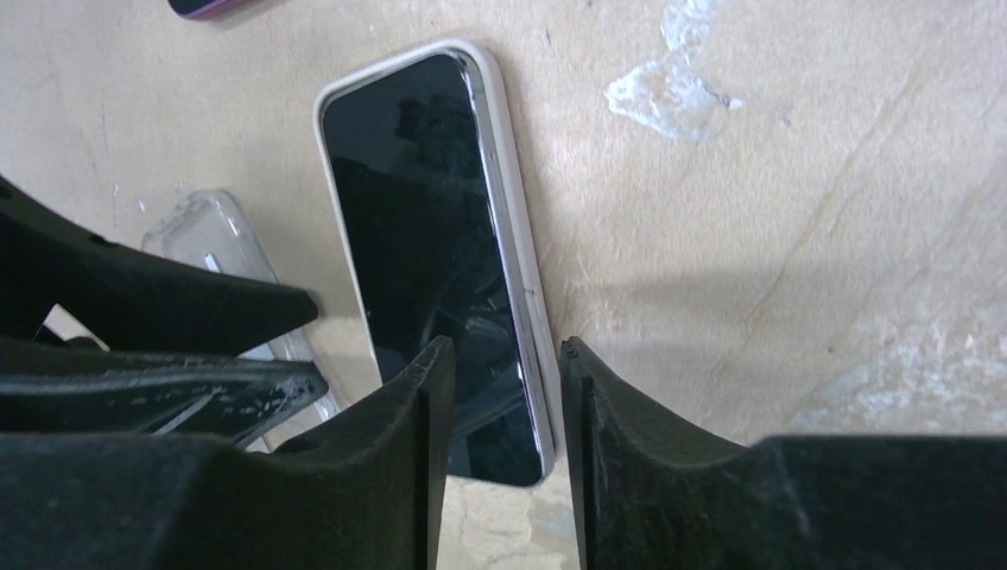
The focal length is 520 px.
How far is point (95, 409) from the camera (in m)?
0.153
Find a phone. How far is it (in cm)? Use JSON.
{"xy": [413, 118], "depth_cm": 16.8}
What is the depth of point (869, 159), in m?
0.130
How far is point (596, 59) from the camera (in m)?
0.151
